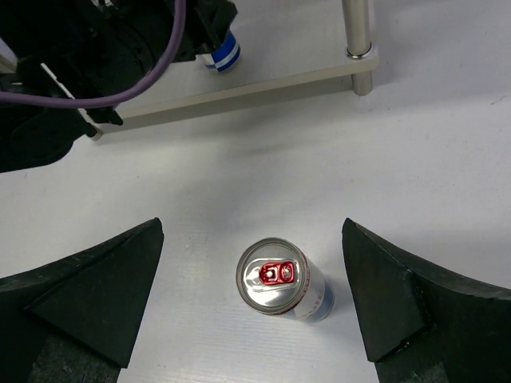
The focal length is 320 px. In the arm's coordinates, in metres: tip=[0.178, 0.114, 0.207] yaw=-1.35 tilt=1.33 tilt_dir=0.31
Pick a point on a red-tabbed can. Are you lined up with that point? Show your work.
Red-tabbed can: pixel (279, 282)
Where the gripper would land if lowered straight down: (293, 261)
Offset right in the picture ≈ -0.010 m
Offset up in the picture ≈ -0.013 m
Picture right, in the arm's axes = (cos(yaw), sin(yaw)) = (cos(-1.35), sin(-1.35)) = (0.219, -0.976)
Picture up, in the arm's axes = (-sin(yaw), cos(yaw)) = (0.976, 0.219)
Move = offset right · picture right + offset up · picture up = -0.010 · (0.219, -0.976) + (-0.013) · (0.976, 0.219) = (-0.015, 0.007) m
Target = tip + move = (0.178, 0.114) + (-0.015, 0.007) = (0.163, 0.121) m
Distance to move = √((-0.015)² + 0.007²) = 0.017 m
Lined up (within 0.02 m)? 0.017 < 0.02, so yes
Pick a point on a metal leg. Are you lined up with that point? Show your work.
Metal leg: pixel (354, 33)
Where the gripper would land if lowered straight down: (293, 261)
Offset right in the picture ≈ 0.064 m
Offset up in the picture ≈ 0.241 m
Picture right, in the arm's axes = (cos(yaw), sin(yaw)) = (cos(-1.35), sin(-1.35)) = (0.219, -0.976)
Picture up, in the arm's axes = (-sin(yaw), cos(yaw)) = (0.976, 0.219)
Move = offset right · picture right + offset up · picture up = 0.064 · (0.219, -0.976) + 0.241 · (0.976, 0.219) = (0.249, -0.010) m
Target = tip + move = (0.178, 0.114) + (0.249, -0.010) = (0.427, 0.104) m
Distance to move = √(0.249² + (-0.010)²) = 0.249 m
Lined up (within 0.02 m)? 0.249 ≥ 0.02, so no
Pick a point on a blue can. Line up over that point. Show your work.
Blue can: pixel (220, 60)
Where the gripper would land if lowered straight down: (293, 261)
Offset right in the picture ≈ -0.100 m
Offset up in the picture ≈ 0.273 m
Picture right, in the arm's axes = (cos(yaw), sin(yaw)) = (cos(-1.35), sin(-1.35)) = (0.219, -0.976)
Picture up, in the arm's axes = (-sin(yaw), cos(yaw)) = (0.976, 0.219)
Move = offset right · picture right + offset up · picture up = -0.100 · (0.219, -0.976) + 0.273 · (0.976, 0.219) = (0.245, 0.157) m
Target = tip + move = (0.178, 0.114) + (0.245, 0.157) = (0.423, 0.271) m
Distance to move = √(0.245² + 0.157²) = 0.291 m
Already lined up (within 0.02 m)? 0.291 ≥ 0.02, so no
